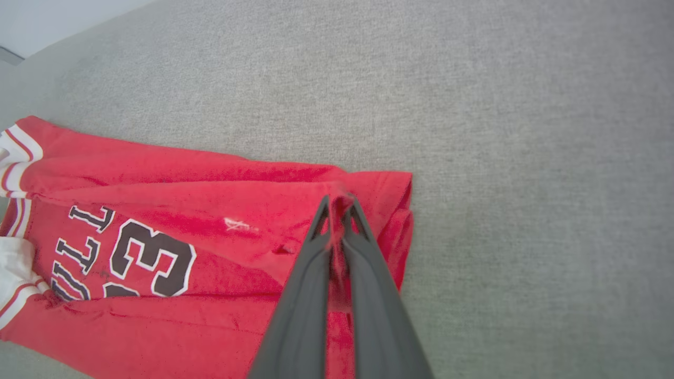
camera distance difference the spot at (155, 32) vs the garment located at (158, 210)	10.4 cm
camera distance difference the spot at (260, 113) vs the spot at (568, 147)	5.9 cm
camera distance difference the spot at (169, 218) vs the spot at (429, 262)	4.5 cm
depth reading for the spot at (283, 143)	18.3 cm
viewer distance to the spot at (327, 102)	18.4 cm
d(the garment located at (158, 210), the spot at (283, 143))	10.7 cm
